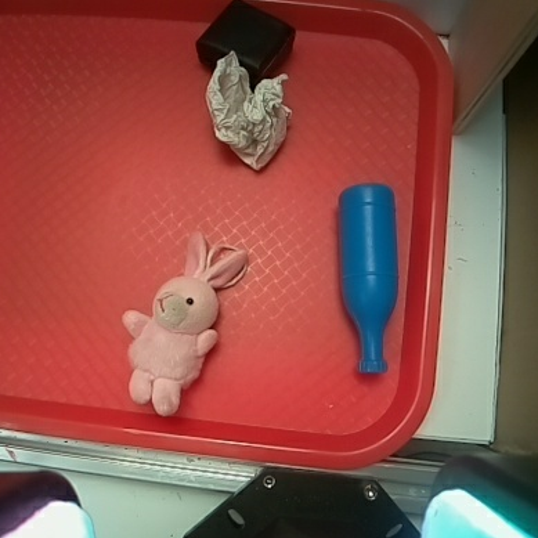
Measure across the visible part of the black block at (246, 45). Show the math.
Physical size: about 5.0 cm
Edges: (210, 25), (280, 64)
Size in the image = sqrt((280 - 210)^2 + (64 - 25)^2) = 80 px
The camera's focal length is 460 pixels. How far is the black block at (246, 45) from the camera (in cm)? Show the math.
Distance from the camera = focal length * physical size / size in the image = 460 * 5.0 / 80 = 28.8 cm
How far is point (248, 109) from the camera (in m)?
0.268
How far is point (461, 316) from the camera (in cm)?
28.2
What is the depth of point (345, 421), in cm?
27.6
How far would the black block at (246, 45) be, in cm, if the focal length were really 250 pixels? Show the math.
Distance from the camera = focal length * physical size / size in the image = 250 * 5.0 / 80 = 15.6 cm
